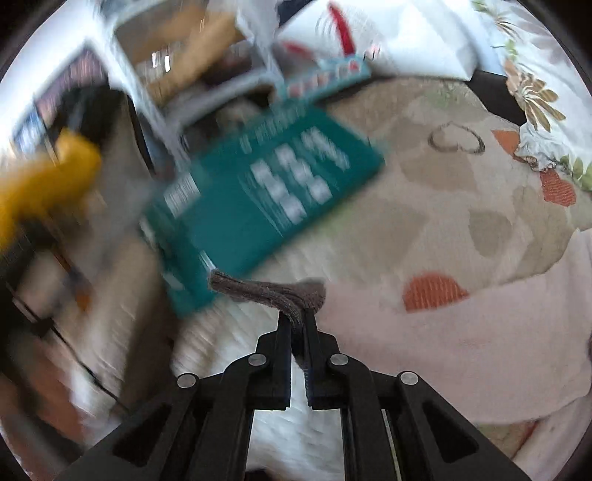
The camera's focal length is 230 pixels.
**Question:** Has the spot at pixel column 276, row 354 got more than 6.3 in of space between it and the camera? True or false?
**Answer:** False

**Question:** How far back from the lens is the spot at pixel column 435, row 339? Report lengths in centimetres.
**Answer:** 15.5 cm

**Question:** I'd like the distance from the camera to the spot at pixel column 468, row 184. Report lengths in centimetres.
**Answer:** 22.5 cm

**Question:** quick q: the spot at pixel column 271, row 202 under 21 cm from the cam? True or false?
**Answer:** False

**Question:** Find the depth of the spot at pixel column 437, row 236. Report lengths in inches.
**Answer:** 8.3 in

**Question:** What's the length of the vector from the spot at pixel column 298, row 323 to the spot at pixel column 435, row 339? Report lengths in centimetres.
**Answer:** 13.2 cm

